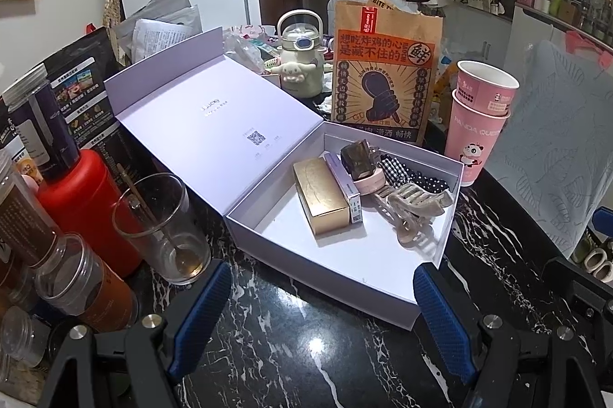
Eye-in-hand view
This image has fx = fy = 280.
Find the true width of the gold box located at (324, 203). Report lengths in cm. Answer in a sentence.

The gold box located at (324, 203) has a width of 4.9 centimeters.

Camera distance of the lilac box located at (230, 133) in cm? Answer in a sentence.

The lilac box located at (230, 133) sits 34.8 centimeters from the camera.

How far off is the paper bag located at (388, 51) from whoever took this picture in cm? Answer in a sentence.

The paper bag located at (388, 51) is at a depth of 34.5 centimeters.

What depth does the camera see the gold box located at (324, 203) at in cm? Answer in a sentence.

Relative to the camera, the gold box located at (324, 203) sits at a depth of 32.2 centimeters.

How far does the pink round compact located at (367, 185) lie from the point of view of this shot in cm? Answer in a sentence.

Judging by eye, the pink round compact located at (367, 185) is 34.8 centimeters from the camera.

